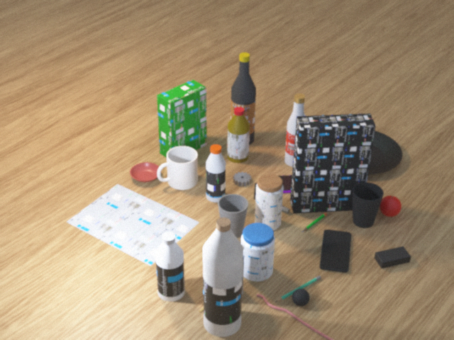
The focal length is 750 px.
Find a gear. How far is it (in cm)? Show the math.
Position in the image: (242, 179)
Edge pixels: (233, 178), (251, 180)
Apparent size = √((251 - 233)² + (180 - 178)²) = 18 px
Physical size ≈ 5.4 cm
Depth = focal length × physical size / apparent size = 750 × 5.4 / 18 = 225.0 cm
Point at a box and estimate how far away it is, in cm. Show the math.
Position in the image: (330, 161)
Edge pixels: (293, 160), (368, 166)
Apparent size = √((368 - 293)² + (166 - 160)²) = 75 px
Physical size ≈ 20.5 cm
Depth = focal length × physical size / apparent size = 750 × 20.5 / 75 = 205.0 cm
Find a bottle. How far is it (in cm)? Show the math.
Position in the image: (245, 93)
Edge pixels: (231, 97), (256, 98)
Apparent size = √((256 - 231)² + (98 - 97)²) = 25 px
Physical size ≈ 7.3 cm
Depth = focal length × physical size / apparent size = 750 × 7.3 / 25 = 219.0 cm
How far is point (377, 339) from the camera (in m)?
1.733
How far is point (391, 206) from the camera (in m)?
2.055
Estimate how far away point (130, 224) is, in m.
2.050
